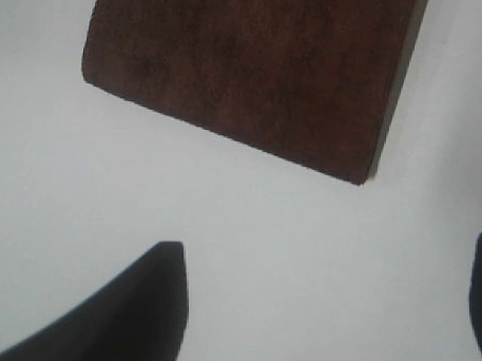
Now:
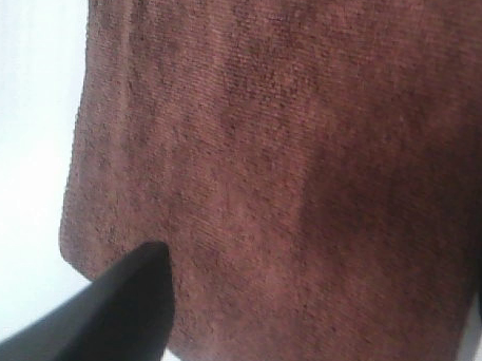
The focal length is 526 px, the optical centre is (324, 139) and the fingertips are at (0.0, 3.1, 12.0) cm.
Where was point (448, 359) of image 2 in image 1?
[397, 53]
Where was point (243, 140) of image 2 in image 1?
out of view
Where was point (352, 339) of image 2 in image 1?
[336, 64]
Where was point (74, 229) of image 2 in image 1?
[97, 50]
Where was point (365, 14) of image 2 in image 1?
out of view
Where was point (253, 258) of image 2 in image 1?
[264, 33]
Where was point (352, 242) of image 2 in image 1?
[340, 0]
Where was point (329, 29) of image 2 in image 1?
out of view
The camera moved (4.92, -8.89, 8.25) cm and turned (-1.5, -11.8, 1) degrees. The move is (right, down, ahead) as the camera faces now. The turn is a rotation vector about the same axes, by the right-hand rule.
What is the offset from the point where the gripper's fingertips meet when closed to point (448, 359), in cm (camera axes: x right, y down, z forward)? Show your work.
In image 1: (397, 53)
Lens distortion: small
Without the rotation = (397, 53) rotated by (1.5, 11.8, -1) degrees = (511, 32)
Parallax in y = 32 - 359 = -327 px
Pixels from centre = 32 - 139 = -107 px
Depth = (focal length * move down - pixels from centre * move ahead) / parallax = (526 * (-8.89) - (-107) * 8.25) / (-327) = (-4676.14 - (-882.75)) / (-327) = -3793.39 / (-327) = 11.6 cm
Right of the camera = (x - centre x) * depth / focal length = (448 - 324) * 11.6 / 526 = 2.7 cm
Down from the camera = (y - centre y) * depth / focal length = (359 - 139) * 11.6 / 526 = 4.9 cm
Offset = (right, down, depth) - fingertips = (2.7, 4.9, 11.6) - (0.0, 3.1, 12.0) = (2.7, 1.8, -0.4) cm
Is that point where the fingertips would close? maybe
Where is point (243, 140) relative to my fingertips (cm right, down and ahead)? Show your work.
In image 1: out of view, so can't triangulate
Depth: about 15.0 cm
Right of the camera = (x - centre x) * depth / focal length = (243 - 324) * 15.0 / 526 = -2.3 cm
Down from the camera = (y - centre y) * depth / focal length = (140 - 139) * 15.0 / 526 = 0.0 cm
Offset = (right, down, depth) - fingertips = (-2.3, 0.0, 15.0) - (0.0, 3.1, 12.0) = (-2.3, -3.1, 3.0) cm
Is that point where the fingertips would close? no
